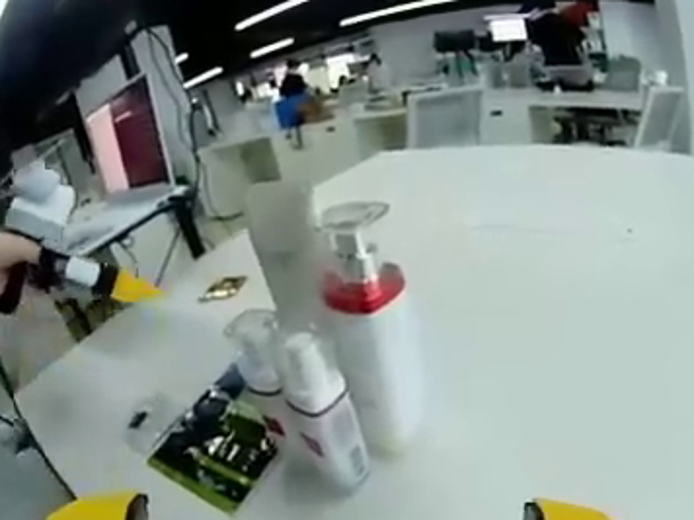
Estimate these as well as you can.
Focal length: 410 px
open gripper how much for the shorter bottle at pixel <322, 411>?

35 mm

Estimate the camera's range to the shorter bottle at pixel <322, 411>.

213 mm

